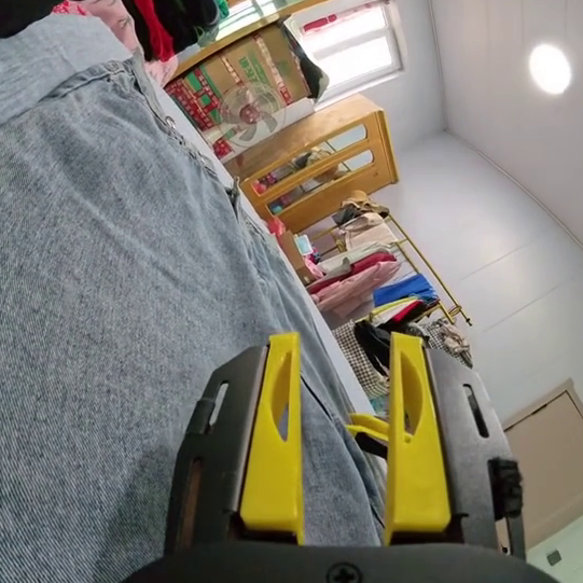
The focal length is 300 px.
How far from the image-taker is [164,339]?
22.8 centimetres

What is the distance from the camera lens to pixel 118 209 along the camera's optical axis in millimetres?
243

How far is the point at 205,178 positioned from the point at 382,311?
1754mm

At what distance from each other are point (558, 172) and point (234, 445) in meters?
3.549

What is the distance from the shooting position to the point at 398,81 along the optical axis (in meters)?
3.073

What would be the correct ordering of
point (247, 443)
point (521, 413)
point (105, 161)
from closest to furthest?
point (247, 443) → point (105, 161) → point (521, 413)

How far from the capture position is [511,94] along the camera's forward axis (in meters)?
2.199

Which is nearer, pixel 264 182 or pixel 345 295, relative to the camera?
pixel 345 295

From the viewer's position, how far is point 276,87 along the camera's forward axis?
7.154ft

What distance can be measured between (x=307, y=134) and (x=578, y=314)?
3.160 m

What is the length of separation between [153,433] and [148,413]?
0.014 metres

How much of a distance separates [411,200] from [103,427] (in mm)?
3622

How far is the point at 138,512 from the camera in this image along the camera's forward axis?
12.1 centimetres

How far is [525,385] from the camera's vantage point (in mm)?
1889

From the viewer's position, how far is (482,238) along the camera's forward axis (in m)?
2.681

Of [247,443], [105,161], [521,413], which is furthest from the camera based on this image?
[521,413]

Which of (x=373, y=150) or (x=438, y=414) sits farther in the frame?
(x=373, y=150)

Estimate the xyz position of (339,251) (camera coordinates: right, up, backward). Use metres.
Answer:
(0.428, 0.366, -2.733)

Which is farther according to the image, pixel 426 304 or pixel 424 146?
pixel 424 146

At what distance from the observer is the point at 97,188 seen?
223mm

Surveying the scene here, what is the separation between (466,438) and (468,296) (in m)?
2.843

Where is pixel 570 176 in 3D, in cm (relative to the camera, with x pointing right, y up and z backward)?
(254.8, 125.0, -201.9)

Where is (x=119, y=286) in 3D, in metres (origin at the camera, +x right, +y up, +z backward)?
(-0.128, 0.008, -0.211)
